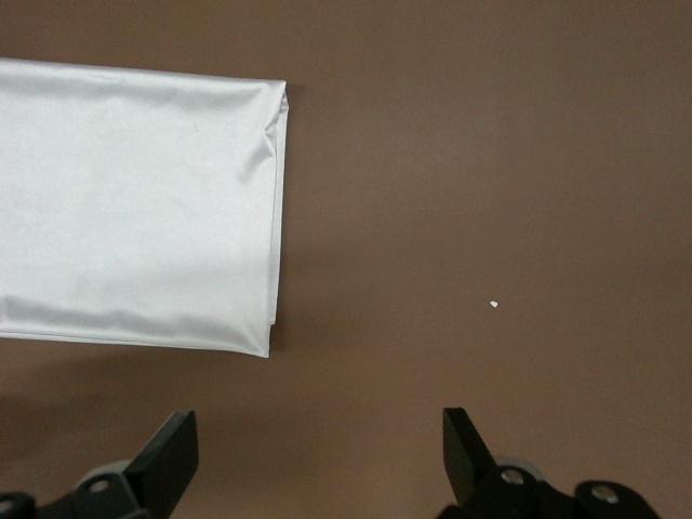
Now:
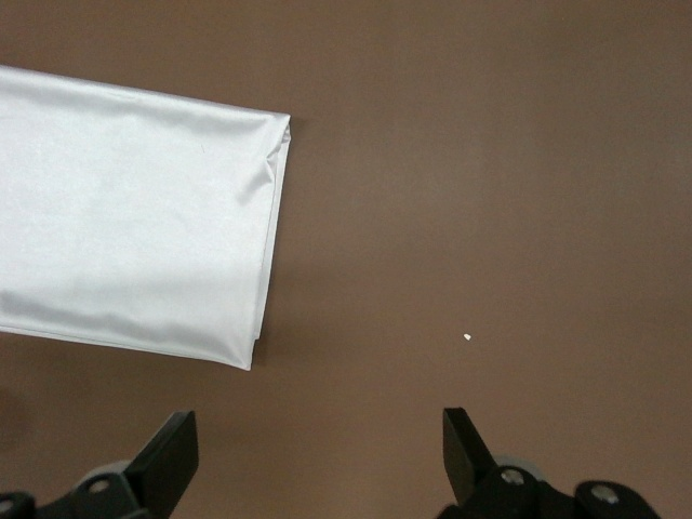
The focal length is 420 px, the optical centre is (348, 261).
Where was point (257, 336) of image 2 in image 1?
[273, 322]
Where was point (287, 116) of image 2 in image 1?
[282, 82]
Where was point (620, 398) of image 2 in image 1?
[663, 356]
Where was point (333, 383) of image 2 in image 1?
[357, 364]
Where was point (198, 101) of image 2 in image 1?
[185, 75]
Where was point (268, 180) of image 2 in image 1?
[269, 154]
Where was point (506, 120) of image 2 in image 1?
[522, 65]
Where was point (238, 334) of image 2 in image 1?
[253, 321]
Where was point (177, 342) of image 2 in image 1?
[190, 334]
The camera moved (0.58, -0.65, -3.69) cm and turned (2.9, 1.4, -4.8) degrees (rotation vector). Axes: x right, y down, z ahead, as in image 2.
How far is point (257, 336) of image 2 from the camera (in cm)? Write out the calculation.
In image 1: (273, 322)
Lens distortion: small
Corrected for the turn = (273, 322) rotated by (-2.9, -1.4, 4.8) degrees = (256, 337)
Parallax in x = 256 − 257 = -1 px, too small to triangulate
Depth by eye ≈ 58.1 cm
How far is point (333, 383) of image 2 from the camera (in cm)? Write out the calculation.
In image 1: (357, 364)
Lens distortion: small
Corrected for the turn = (357, 364) rotated by (-2.9, -1.4, 4.8) degrees = (337, 387)
Parallax in x = 337 − 333 = 4 px, too small to triangulate
Depth by eye ≈ 60.1 cm
